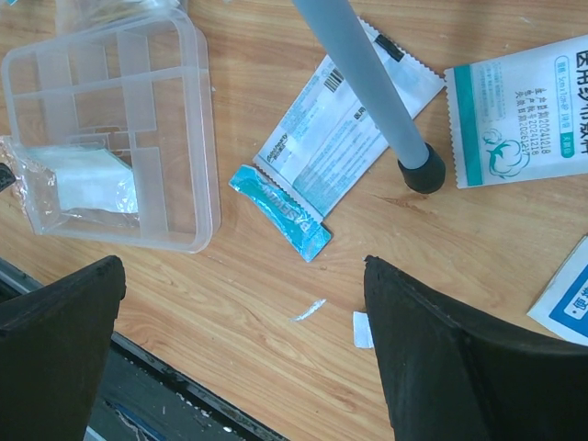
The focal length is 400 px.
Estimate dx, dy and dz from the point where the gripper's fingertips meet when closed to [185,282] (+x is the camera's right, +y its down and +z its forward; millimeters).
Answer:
(-66, 32, 160)

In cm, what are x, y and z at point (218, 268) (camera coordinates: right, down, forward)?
(-5.7, 3.6, 29.0)

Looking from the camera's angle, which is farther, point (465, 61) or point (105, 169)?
point (105, 169)

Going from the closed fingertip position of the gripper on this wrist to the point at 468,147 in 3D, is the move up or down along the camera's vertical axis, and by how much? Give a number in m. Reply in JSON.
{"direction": "up", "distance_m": 0.053}

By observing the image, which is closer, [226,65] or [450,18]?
[450,18]

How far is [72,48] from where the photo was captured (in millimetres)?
302

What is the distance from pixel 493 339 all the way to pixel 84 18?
0.342 m

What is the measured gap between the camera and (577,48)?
179mm

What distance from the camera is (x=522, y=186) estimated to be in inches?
7.88

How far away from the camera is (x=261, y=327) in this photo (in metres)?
0.286

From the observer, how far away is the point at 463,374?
0.258ft

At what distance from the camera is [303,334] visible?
0.893 feet

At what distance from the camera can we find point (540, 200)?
0.199 m

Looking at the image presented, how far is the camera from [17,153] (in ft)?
1.034

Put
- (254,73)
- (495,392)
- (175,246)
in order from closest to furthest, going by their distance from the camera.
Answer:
(495,392) → (254,73) → (175,246)

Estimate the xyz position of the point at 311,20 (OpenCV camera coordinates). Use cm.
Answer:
(0.5, -6.0, 11.8)

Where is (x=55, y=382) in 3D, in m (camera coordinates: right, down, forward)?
(-0.060, 0.041, 0.094)

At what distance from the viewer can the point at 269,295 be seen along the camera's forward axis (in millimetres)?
276

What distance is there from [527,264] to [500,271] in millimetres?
13

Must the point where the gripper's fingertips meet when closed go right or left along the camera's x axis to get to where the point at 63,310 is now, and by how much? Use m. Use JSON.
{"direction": "left", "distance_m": 0.040}

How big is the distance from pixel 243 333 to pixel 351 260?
0.348 ft

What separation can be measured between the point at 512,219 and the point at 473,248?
0.023m

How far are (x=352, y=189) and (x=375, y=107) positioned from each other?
0.282 ft

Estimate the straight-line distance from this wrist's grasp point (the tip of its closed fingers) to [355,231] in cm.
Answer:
10.9

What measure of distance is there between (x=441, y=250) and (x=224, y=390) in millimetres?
206

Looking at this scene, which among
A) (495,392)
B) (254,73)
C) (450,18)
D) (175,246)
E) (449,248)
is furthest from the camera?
(175,246)

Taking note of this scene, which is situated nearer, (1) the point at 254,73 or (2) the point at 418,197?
(2) the point at 418,197
